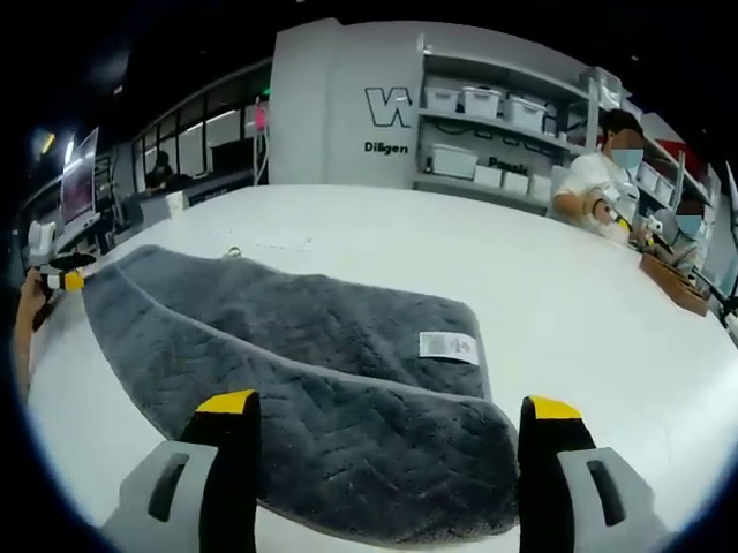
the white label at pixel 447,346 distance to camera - 195 millimetres
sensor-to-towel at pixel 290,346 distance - 184 millimetres
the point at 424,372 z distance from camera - 171 millimetres
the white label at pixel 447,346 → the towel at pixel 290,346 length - 130 millimetres
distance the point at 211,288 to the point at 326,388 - 209 millimetres
